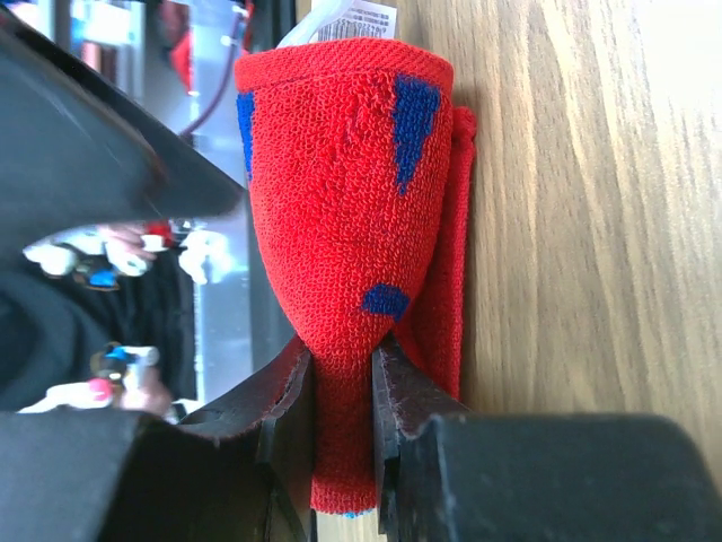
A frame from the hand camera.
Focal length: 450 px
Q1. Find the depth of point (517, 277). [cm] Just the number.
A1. 10.5

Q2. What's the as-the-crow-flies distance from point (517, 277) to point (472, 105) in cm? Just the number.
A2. 4.6

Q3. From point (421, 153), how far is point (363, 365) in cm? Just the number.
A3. 5.5

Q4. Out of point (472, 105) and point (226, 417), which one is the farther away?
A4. point (472, 105)

